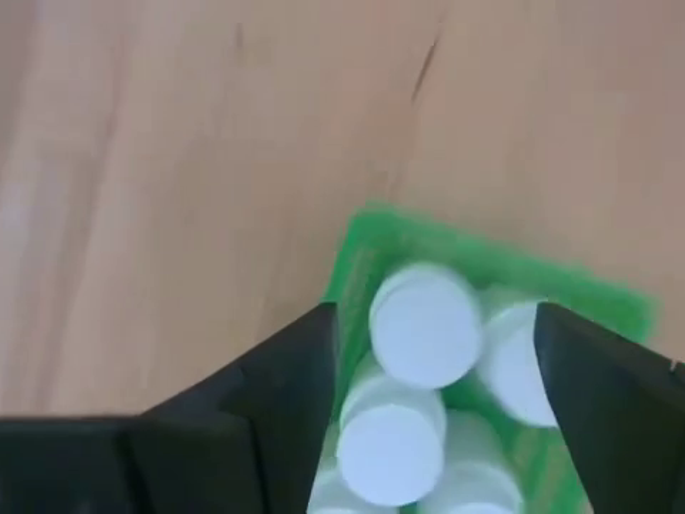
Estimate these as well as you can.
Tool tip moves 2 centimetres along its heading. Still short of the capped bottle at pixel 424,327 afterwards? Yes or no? Yes
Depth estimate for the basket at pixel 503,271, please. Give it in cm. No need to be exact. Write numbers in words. Twenty-two centimetres
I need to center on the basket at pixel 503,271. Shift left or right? Right
